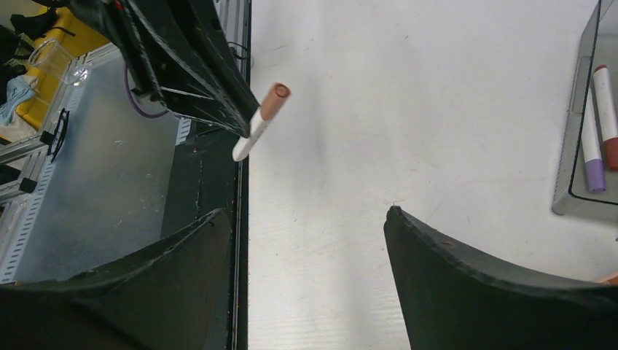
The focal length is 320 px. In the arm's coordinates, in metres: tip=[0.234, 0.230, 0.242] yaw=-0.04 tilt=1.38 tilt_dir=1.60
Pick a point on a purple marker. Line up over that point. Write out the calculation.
Purple marker: pixel (595, 175)
Spot straight below the gripper: (383, 288)
Offset right in the image ~ 0.215 m
Offset up in the image ~ 0.087 m
Image right, in the arm's axes = (cos(yaw), sin(yaw)) = (cos(-0.04), sin(-0.04)) = (0.999, -0.040)
Image up, in the arm's axes = (-sin(yaw), cos(yaw)) = (0.040, 0.999)
Move = offset right * image right + offset up * image up = 0.215 * (0.999, -0.040) + 0.087 * (0.040, 0.999) = (0.218, 0.078) m
Goal = tip + move = (0.234, 0.230) + (0.218, 0.078) = (0.452, 0.308) m
Length of the move = sqrt(0.218**2 + 0.078**2) = 0.232 m
Lined up before the move (within 0.02 m)? 0.232 >= 0.02, so no
